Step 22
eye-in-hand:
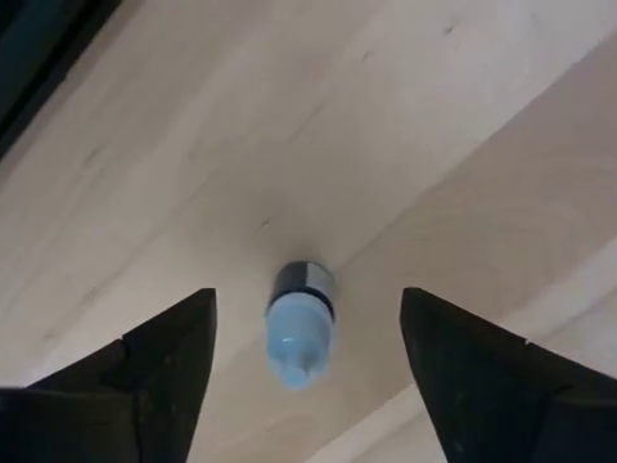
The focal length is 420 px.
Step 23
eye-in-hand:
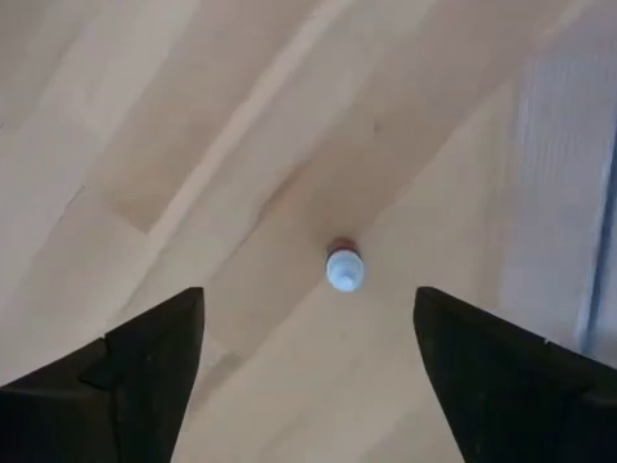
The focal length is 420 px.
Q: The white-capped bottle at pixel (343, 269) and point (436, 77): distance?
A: ~4.3 in.
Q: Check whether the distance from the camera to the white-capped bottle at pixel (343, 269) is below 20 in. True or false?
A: True.
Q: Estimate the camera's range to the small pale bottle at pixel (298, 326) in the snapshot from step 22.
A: ~4.0 in.
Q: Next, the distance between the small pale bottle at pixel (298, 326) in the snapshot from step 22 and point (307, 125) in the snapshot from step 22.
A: ~2.4 in.
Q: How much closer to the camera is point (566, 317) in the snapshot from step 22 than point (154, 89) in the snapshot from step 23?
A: 3.4 in.
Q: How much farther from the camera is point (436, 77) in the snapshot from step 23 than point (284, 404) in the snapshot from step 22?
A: 2.7 in.
